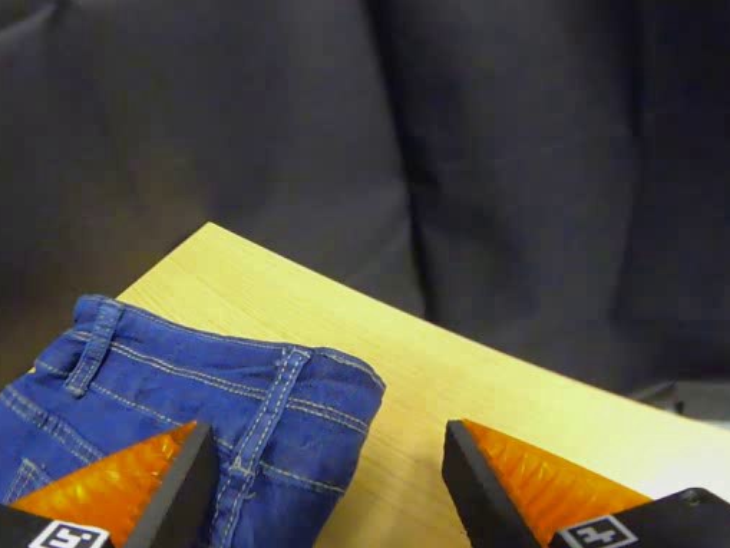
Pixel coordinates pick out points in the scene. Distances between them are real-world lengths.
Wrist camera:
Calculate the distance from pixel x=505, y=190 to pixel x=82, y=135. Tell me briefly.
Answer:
~42.9 cm
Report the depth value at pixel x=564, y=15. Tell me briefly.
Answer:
34.0 cm or so.
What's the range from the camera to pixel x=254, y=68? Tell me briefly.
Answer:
Around 31.0 cm.
